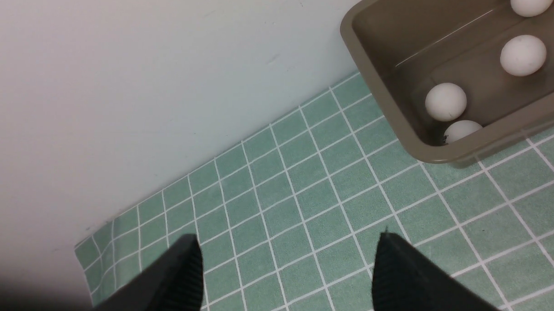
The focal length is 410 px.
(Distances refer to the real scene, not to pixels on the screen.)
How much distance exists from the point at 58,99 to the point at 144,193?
0.21m

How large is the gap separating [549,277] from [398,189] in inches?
5.96

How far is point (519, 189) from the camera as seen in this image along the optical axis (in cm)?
37.9

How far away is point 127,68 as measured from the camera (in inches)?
17.54

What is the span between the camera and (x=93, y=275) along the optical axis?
23.97 inches

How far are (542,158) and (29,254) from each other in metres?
0.71

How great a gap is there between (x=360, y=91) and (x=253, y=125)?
0.492 ft

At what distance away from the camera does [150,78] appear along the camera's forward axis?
46.3cm

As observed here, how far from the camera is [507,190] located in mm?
384

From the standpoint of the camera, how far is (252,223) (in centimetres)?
50.9

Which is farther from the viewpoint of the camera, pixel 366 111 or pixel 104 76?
pixel 366 111

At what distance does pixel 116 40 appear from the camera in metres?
0.42

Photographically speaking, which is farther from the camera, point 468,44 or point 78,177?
point 78,177

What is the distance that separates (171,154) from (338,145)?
230 millimetres

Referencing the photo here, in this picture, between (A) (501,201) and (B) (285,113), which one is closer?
(A) (501,201)

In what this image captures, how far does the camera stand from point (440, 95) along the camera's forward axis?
0.43 m

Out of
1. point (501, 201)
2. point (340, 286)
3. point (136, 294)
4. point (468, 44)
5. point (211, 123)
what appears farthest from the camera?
point (211, 123)

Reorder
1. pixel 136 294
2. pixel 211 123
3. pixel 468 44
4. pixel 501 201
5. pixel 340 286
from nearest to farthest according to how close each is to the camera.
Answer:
pixel 136 294, pixel 501 201, pixel 340 286, pixel 468 44, pixel 211 123

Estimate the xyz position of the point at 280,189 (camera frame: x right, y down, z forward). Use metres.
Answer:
(0.004, 0.043, 0.514)

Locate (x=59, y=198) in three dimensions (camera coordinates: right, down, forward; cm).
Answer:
(-30.3, 6.0, 57.7)

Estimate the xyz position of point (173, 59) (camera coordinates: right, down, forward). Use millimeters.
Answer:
(-112, -105, 452)

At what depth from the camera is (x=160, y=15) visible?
40.9cm

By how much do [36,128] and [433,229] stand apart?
1.464ft
